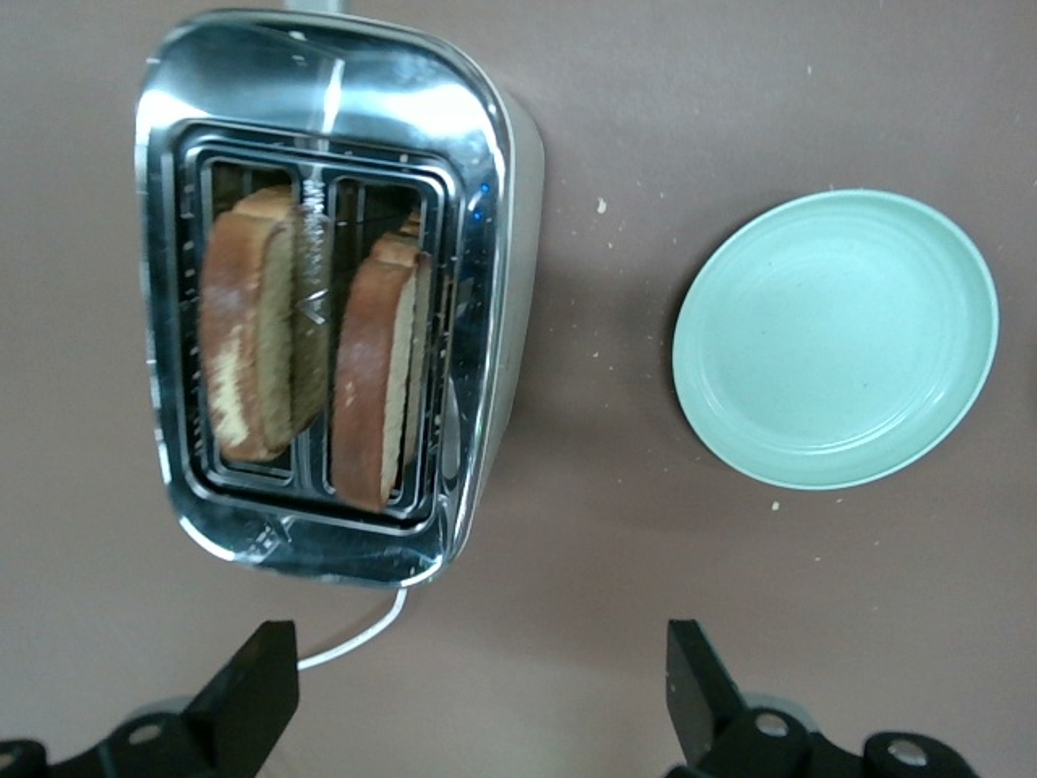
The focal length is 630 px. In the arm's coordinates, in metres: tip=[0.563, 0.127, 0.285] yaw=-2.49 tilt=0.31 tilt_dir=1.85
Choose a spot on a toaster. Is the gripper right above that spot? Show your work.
Toaster: pixel (326, 292)
Spot straight below the gripper: (556, 329)
Error right in the image ≈ -0.084 m
Error up in the image ≈ 0.064 m
Image right, in the arm's axes = (cos(yaw), sin(yaw)) = (cos(-2.49), sin(-2.49)) = (-0.795, -0.606)
Image up, in the arm's axes = (-sin(yaw), cos(yaw)) = (0.606, -0.795)
Move = error right × image right + error up × image up = -0.084 × (-0.795, -0.606) + 0.064 × (0.606, -0.795) = (0.106, 0.000) m
Goal = tip + move = (0.563, 0.127) + (0.106, 0.000) = (0.669, 0.127) m
Length of the move = √(0.106² + 0.000²) = 0.106 m
Lined up (within 0.02 m)? 0.106 ≥ 0.02, so no
